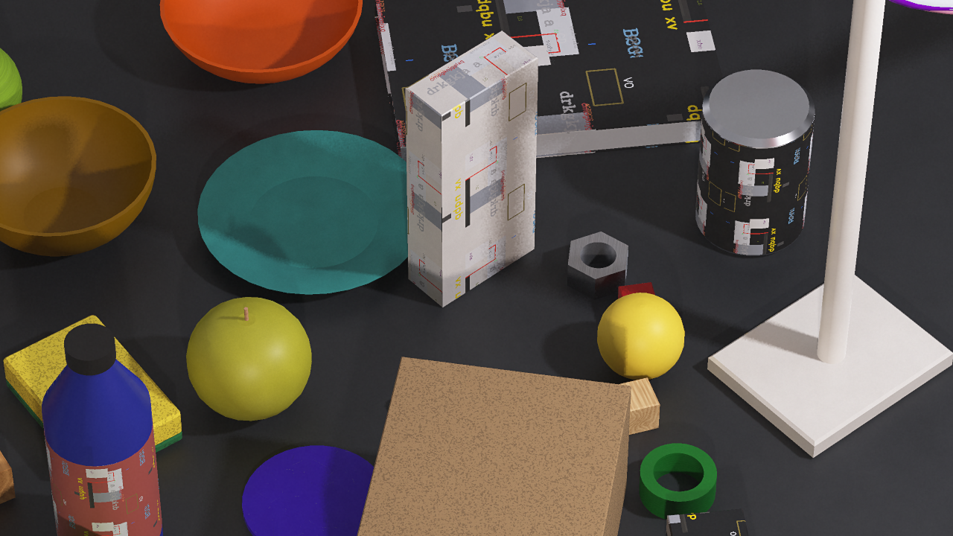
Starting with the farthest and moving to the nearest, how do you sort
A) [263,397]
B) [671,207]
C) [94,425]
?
[671,207], [263,397], [94,425]

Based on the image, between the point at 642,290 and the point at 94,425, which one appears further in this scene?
the point at 642,290

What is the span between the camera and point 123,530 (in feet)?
7.332

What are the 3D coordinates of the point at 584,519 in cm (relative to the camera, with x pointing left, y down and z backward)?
(-6.4, 14.9, -217.6)

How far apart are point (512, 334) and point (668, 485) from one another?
163 mm

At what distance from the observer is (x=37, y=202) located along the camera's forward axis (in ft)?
8.168

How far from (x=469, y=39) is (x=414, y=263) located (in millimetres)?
221

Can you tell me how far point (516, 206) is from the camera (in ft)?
7.940

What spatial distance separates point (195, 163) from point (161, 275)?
0.109m

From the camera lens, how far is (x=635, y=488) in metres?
2.320

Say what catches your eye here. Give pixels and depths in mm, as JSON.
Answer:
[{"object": "plate", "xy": [307, 212], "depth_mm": 2484}]

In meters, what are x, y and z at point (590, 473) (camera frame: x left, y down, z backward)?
(-0.069, 0.123, -2.201)

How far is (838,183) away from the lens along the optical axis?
7.416 ft

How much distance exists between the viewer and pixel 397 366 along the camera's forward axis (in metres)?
2.392

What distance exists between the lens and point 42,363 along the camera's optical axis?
2358mm

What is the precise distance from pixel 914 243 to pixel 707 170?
0.157 meters

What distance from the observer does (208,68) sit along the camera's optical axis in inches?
100.10

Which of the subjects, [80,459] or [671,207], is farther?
[671,207]
